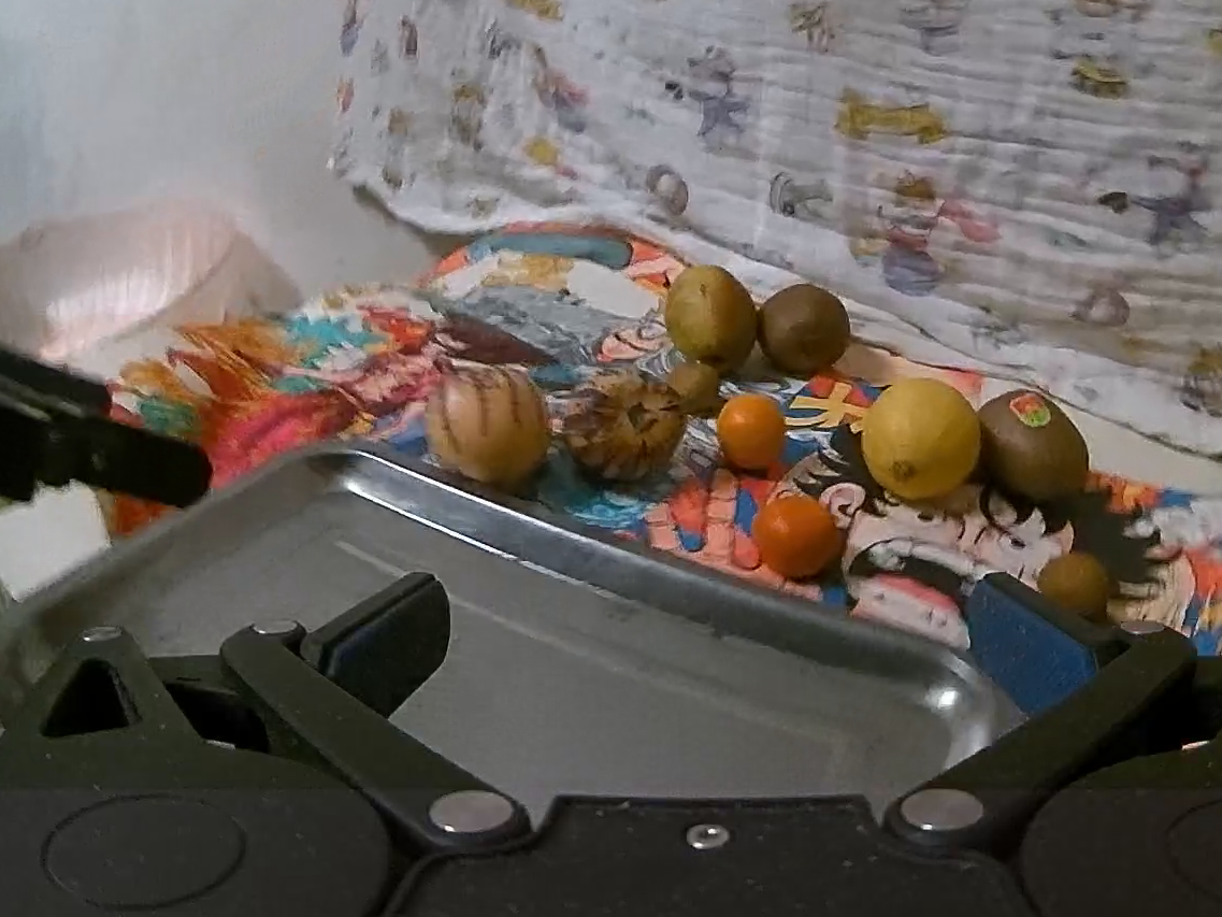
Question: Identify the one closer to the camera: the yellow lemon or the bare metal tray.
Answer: The closer one is the bare metal tray.

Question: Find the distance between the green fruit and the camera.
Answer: That's 45.8 centimeters.

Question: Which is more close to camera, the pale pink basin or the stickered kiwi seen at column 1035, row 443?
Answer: Going with the stickered kiwi.

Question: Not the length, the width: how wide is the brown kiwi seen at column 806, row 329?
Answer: Maybe 5.5 centimeters.

